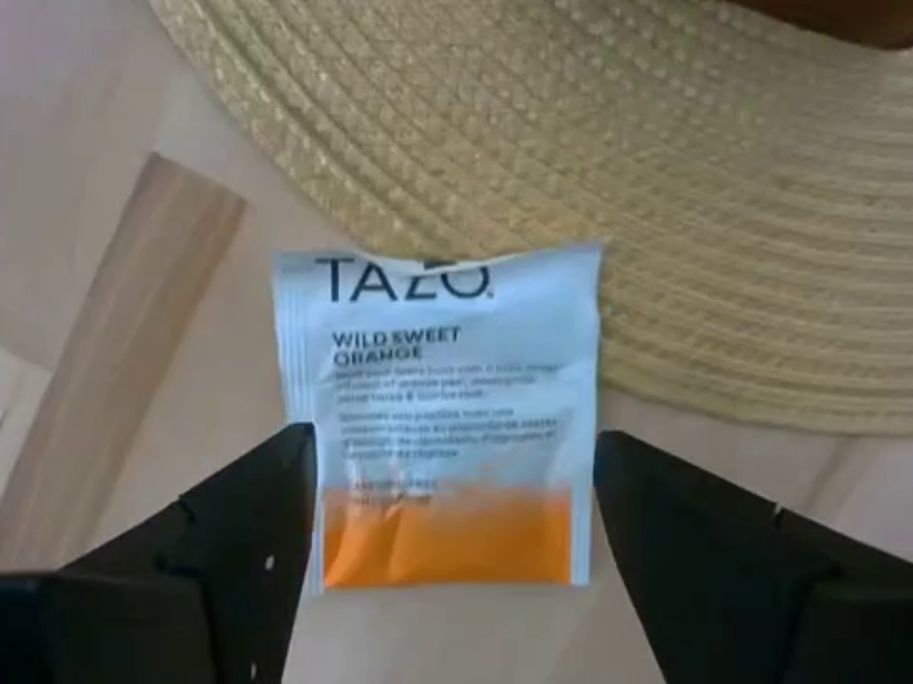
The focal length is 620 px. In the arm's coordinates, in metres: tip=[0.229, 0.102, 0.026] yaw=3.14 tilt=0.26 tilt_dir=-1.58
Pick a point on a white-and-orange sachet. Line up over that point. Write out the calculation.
White-and-orange sachet: at (438, 418)
Where the gripper would land: (457, 429)
Gap right in the image ≈ -0.004 m
Gap up in the image ≈ 0.003 m
Image right, in the arm's axes = (cos(yaw), sin(yaw)) = (cos(3.14), sin(3.14)) = (-1.000, 0.002)
Image up, in the arm's axes = (-sin(yaw), cos(yaw)) = (-0.002, -1.000)
Move = gap right × image right + gap up × image up = -0.004 × (-1.000, 0.002) + 0.003 × (-0.002, -1.000) = (0.004, -0.003) m
New position = tip + move = (0.229, 0.102) + (0.004, -0.003) = (0.233, 0.099) m
Distance to move = √(0.004² + (-0.003)²) = 0.005 m
Lined up already (within 0.02 m)? 0.005 < 0.02, so yes
